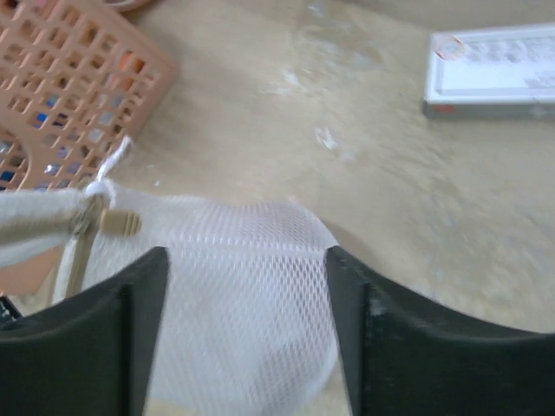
**Question:** Say the depth of the spot at pixel 382,27.
A. 65.9 cm
B. 17.4 cm
C. 8.9 cm
D. 33.9 cm
**Answer:** D.

**Question:** Say the depth of the spot at pixel 213,142.
A. 19.2 cm
B. 37.8 cm
C. 74.2 cm
D. 9.8 cm
**Answer:** B.

**Question:** Say the depth of the spot at pixel 156,185.
A. 64.9 cm
B. 39.3 cm
C. 23.8 cm
D. 107.1 cm
**Answer:** B.

**Question:** Say the depth of the spot at pixel 312,169.
A. 3.7 cm
B. 16.3 cm
C. 34.1 cm
D. 7.8 cm
**Answer:** C.

**Question:** Say the depth of the spot at pixel 92,292.
A. 5.5 cm
B. 27.4 cm
C. 9.4 cm
D. 16.0 cm
**Answer:** C.

